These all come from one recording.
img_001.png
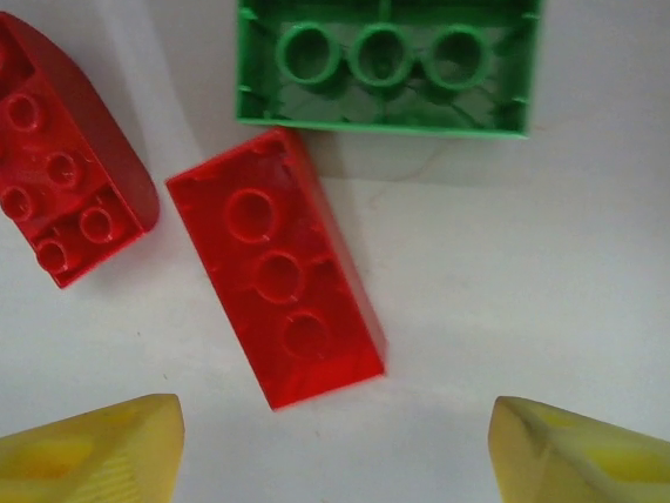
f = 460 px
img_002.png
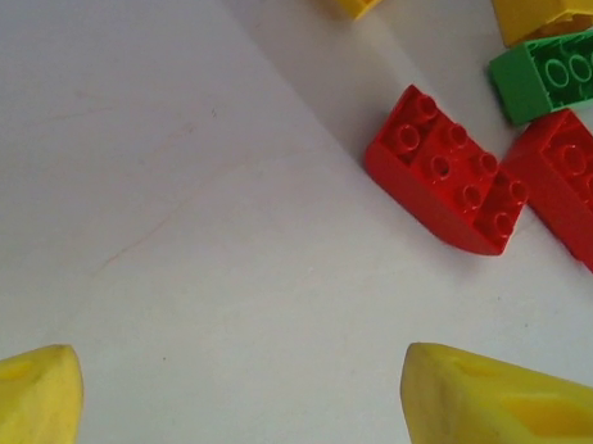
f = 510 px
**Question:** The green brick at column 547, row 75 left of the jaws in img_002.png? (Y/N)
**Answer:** N

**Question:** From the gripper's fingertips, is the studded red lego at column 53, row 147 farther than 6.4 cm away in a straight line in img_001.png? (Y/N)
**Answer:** Y

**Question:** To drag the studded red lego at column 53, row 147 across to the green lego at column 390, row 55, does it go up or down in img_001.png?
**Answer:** up

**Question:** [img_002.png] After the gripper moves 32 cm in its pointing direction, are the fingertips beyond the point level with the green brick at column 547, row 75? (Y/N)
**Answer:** Y

